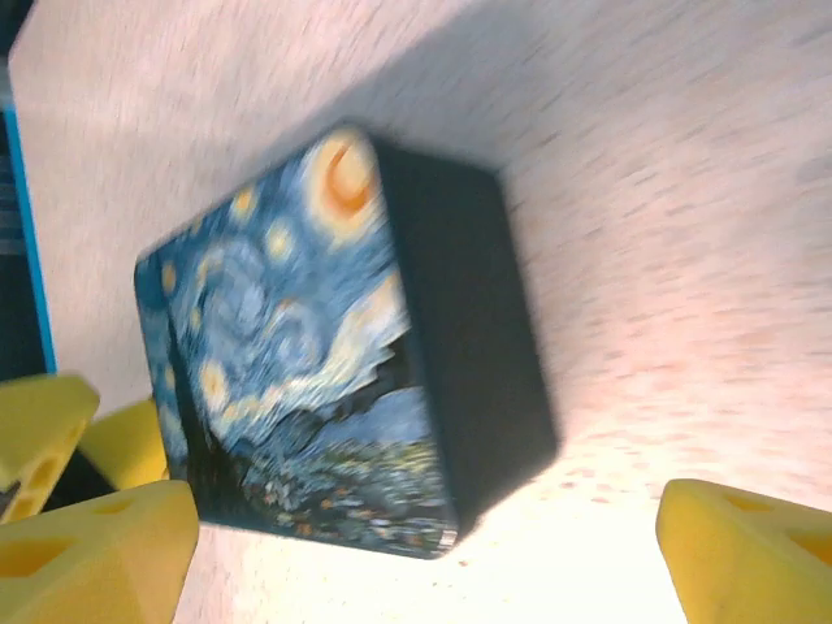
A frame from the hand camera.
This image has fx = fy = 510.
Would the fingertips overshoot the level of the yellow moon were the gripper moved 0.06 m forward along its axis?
Nope

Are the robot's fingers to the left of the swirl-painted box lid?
Nope

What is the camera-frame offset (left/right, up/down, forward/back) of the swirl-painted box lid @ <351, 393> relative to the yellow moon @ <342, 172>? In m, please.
0.002 m right, 0.066 m down, 0.007 m forward

